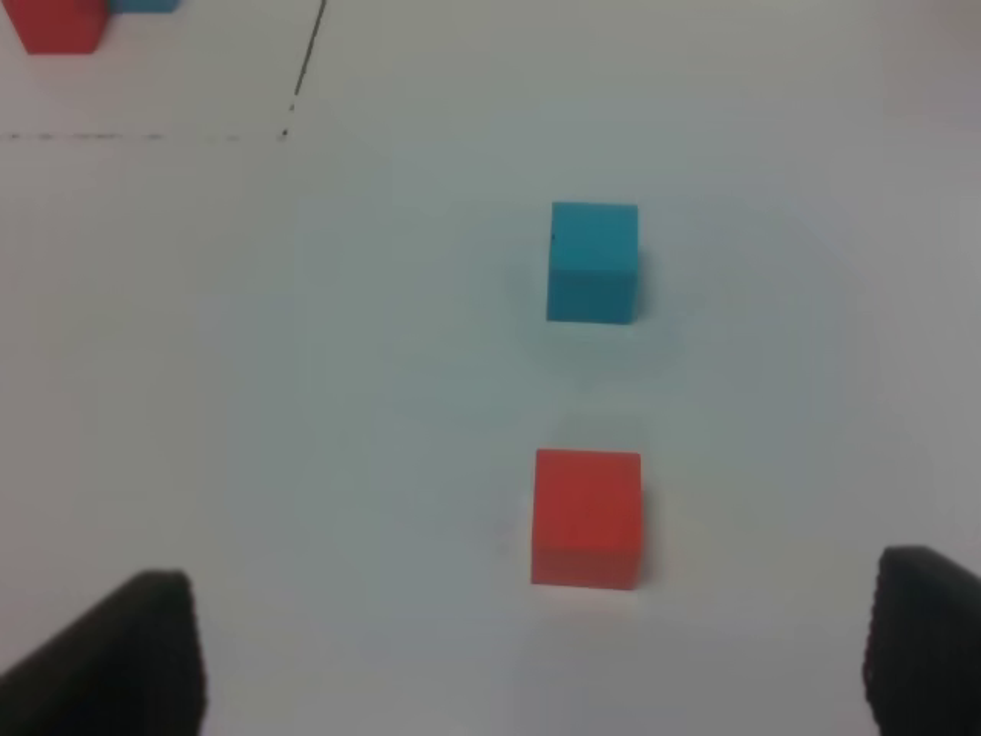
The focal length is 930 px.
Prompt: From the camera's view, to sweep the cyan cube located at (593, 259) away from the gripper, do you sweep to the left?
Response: no

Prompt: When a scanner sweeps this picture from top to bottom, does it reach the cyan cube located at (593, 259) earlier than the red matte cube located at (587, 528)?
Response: yes

